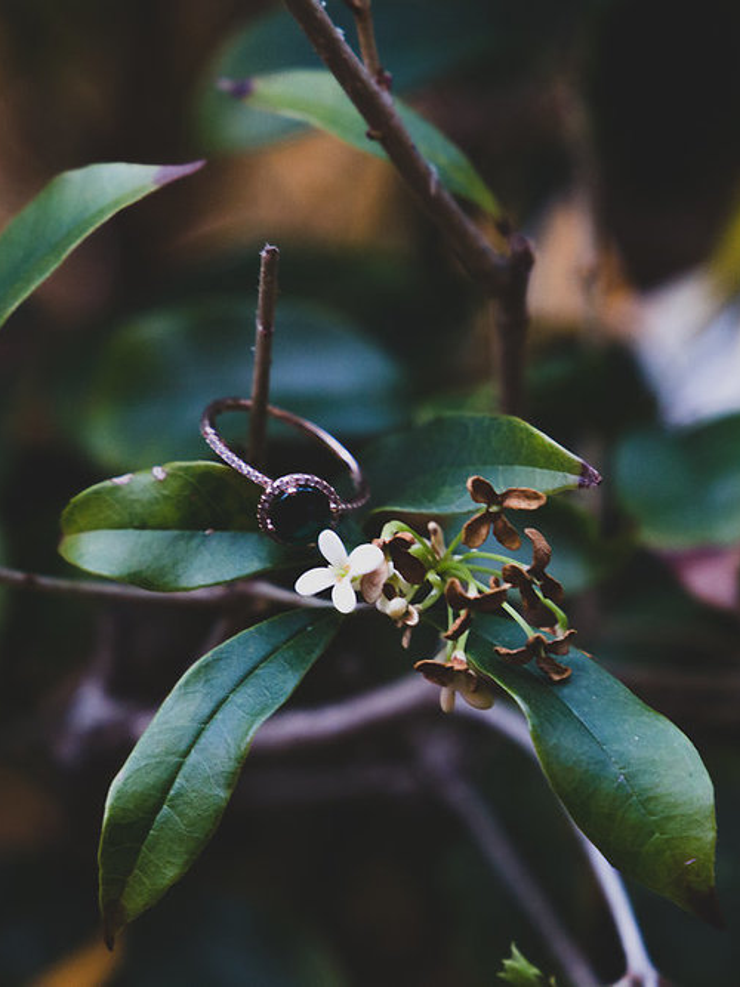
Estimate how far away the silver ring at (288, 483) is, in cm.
32.9
